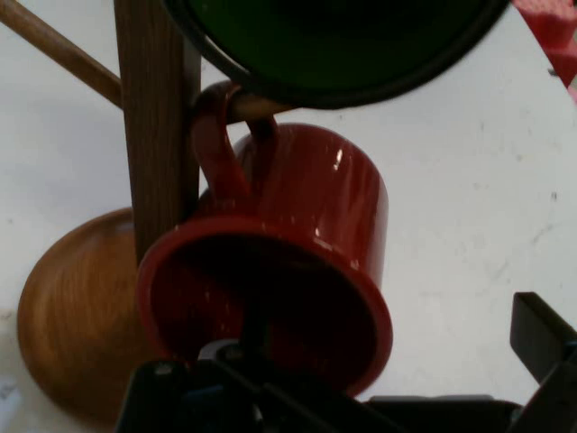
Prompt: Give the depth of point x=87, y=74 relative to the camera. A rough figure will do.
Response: 8 inches

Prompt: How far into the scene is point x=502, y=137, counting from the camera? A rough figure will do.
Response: 19 inches

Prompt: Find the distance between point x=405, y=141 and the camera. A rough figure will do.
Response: 18 inches

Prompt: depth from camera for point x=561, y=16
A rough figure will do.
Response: 33 inches

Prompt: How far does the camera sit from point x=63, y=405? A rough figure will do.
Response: 10 inches

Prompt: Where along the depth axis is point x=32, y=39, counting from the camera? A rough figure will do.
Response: 8 inches

